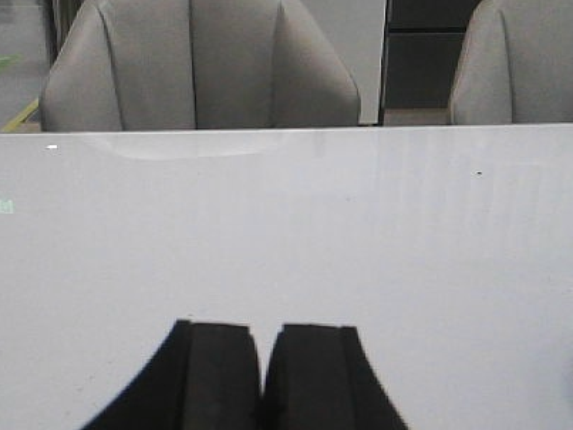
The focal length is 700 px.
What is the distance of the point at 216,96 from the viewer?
114.4cm

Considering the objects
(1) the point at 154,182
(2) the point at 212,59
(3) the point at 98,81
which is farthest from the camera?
(2) the point at 212,59

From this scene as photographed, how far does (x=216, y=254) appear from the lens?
56.9 cm

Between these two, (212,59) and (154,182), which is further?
(212,59)

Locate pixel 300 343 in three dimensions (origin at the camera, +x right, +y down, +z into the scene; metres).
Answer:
(0.002, 0.020, 0.106)

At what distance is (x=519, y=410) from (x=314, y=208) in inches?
12.10

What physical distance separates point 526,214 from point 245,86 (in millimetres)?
599

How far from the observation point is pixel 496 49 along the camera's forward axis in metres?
1.049

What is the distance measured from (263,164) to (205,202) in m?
0.126

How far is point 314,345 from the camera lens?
0.107 metres

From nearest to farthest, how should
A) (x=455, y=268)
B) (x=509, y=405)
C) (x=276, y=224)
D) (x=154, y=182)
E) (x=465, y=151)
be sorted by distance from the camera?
(x=509, y=405)
(x=455, y=268)
(x=276, y=224)
(x=154, y=182)
(x=465, y=151)

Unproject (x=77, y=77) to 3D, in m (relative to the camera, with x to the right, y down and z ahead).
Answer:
(-0.308, -0.202, 1.023)

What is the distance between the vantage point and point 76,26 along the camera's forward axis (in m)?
1.075

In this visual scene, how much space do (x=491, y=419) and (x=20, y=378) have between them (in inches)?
10.69

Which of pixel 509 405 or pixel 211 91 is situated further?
pixel 211 91

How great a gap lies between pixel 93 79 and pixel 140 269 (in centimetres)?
58.9

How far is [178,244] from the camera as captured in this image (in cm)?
58.5

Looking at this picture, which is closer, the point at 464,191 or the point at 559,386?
the point at 559,386

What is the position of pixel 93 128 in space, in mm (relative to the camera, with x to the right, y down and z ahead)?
(-290, -129, 1039)

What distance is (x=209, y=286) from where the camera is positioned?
1.701ft

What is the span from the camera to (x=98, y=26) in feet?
3.518

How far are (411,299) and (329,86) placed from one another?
2.064 feet

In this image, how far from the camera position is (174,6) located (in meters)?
1.119
